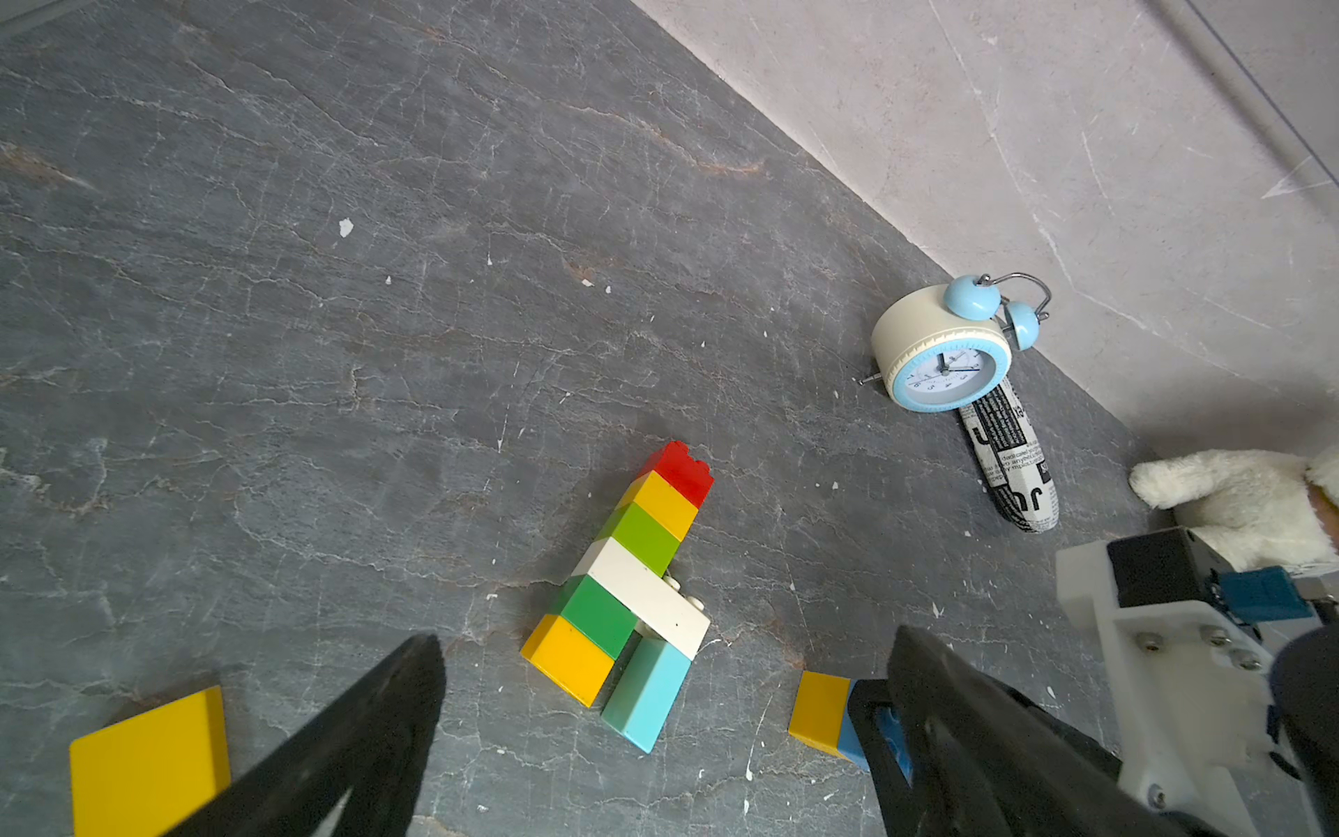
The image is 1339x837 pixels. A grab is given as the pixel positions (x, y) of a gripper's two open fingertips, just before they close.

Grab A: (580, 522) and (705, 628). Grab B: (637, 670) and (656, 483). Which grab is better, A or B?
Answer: A

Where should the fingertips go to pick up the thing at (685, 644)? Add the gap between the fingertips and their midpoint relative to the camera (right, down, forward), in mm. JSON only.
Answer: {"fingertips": [[526, 572], [686, 571]], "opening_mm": 85, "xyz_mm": [-29, 82, 240]}

